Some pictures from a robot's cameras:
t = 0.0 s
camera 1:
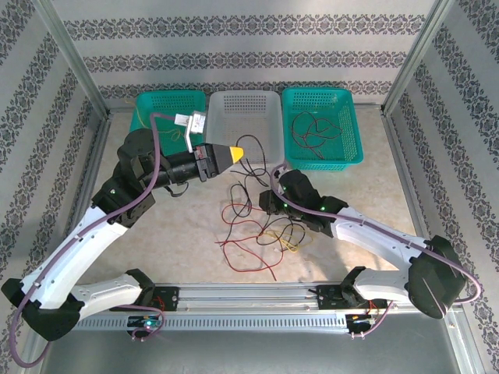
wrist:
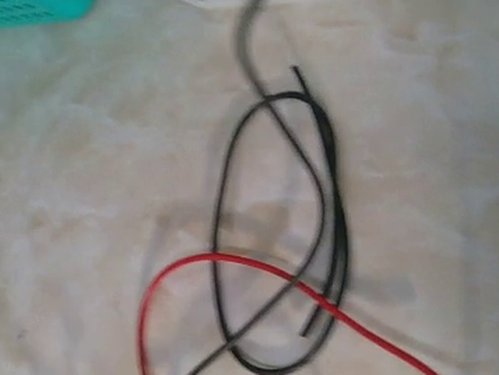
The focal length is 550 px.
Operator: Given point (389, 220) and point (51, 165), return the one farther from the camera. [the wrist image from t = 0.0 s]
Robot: point (51, 165)
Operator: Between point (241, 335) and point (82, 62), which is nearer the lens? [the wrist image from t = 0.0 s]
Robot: point (241, 335)
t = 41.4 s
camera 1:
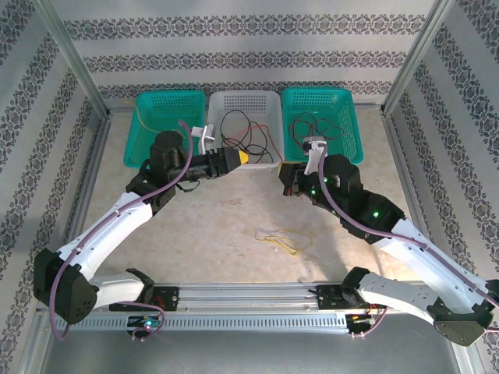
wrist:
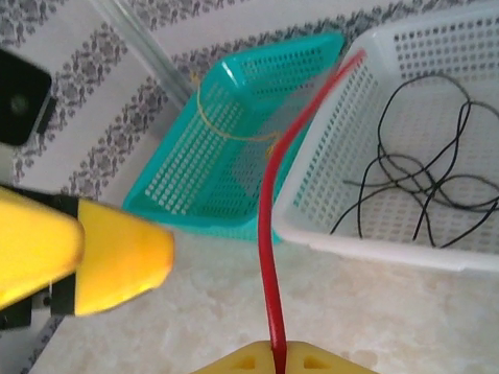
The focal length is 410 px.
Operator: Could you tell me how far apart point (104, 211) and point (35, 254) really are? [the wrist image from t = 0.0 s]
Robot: 2.2 inches
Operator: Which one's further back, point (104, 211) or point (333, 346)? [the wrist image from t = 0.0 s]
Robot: point (104, 211)
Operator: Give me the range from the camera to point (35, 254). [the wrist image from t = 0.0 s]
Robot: 12.6 inches
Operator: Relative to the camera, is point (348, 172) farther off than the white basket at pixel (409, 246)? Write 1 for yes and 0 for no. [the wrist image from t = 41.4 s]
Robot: 1
